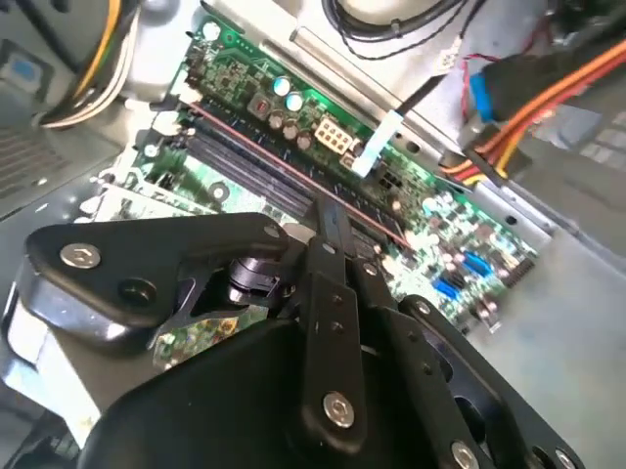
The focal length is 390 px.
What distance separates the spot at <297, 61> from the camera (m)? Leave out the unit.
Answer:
0.206
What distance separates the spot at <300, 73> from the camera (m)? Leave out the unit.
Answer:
0.206
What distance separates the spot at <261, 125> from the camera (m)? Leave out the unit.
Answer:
0.204
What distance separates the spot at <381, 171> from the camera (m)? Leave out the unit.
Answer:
0.216
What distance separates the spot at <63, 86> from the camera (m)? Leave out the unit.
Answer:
0.210
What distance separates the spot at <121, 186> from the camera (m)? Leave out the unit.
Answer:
0.204
